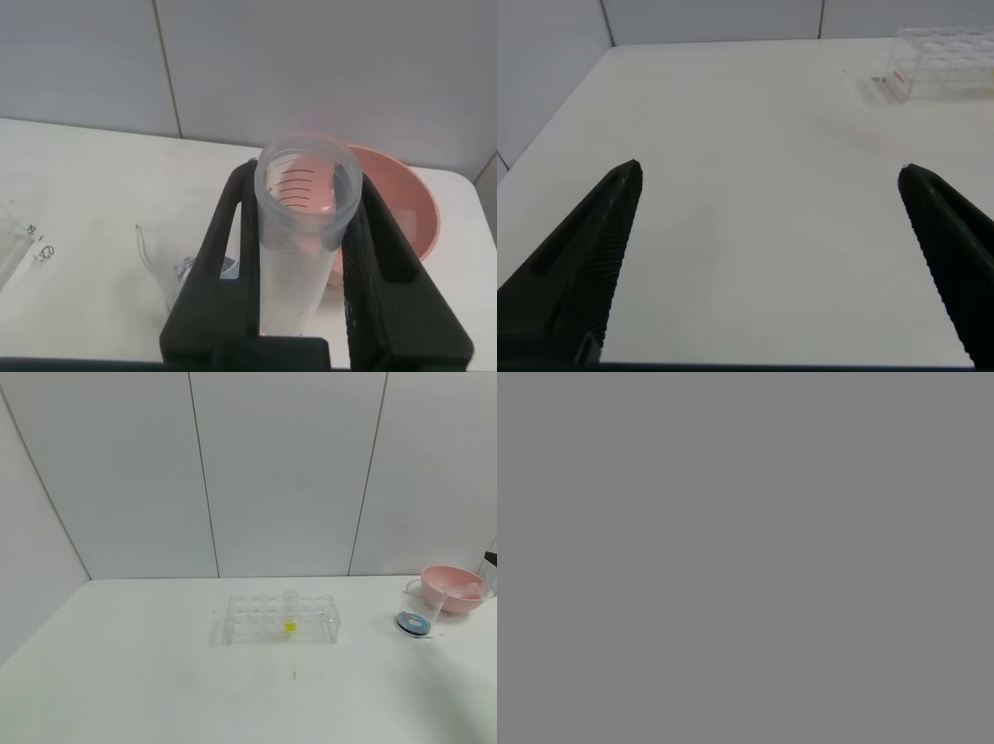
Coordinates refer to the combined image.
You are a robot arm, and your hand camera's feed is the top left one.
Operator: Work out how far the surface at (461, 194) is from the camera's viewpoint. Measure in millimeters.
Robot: 399 millimeters
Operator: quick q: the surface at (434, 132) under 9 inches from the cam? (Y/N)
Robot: N
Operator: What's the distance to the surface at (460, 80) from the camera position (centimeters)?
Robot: 33.4 centimeters
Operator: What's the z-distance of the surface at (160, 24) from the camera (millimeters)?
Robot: 355 millimeters
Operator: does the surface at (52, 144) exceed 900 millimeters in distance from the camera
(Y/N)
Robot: N
